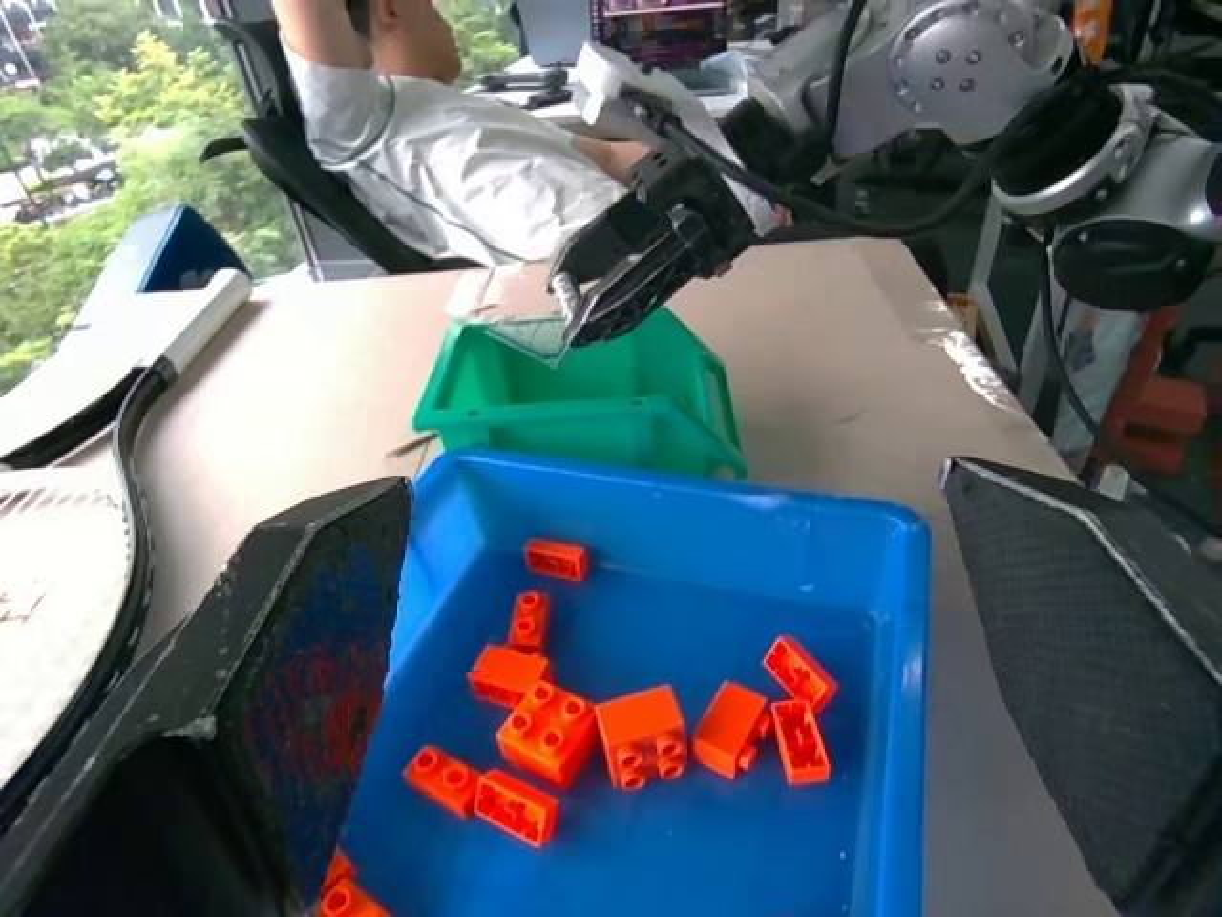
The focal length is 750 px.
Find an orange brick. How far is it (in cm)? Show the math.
Position in the image: (736, 721)
Endpoints: (713, 768), (753, 692)
Span in the image = √((753 − 713)² + (768 − 692)²) = 86 px
Real span ≈ 3.1 cm
Depth = focal length × real span ÷ span in the image = 750 × 3.1 ÷ 86 = 27.0 cm
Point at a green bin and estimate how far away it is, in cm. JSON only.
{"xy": [638, 400], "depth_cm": 35.2}
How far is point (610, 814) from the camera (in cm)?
26.7
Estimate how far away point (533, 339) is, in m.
0.43
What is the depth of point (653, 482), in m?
0.33
